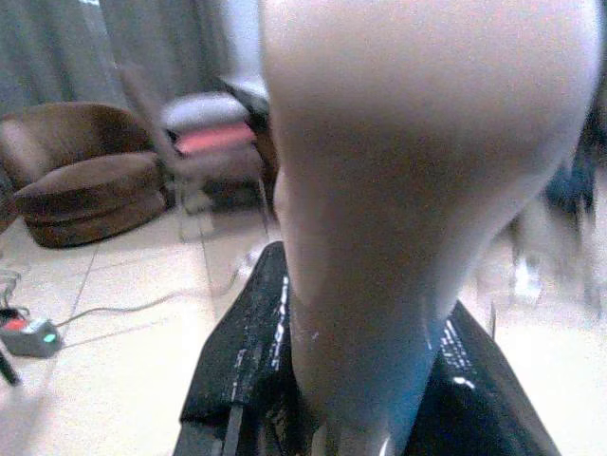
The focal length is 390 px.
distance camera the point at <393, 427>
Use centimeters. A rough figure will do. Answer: 6
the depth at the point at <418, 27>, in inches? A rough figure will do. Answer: 2
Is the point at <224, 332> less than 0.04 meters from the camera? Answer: No
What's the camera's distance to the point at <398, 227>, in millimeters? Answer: 51
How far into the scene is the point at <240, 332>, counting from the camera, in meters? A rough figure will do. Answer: 0.06
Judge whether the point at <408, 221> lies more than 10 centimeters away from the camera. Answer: No
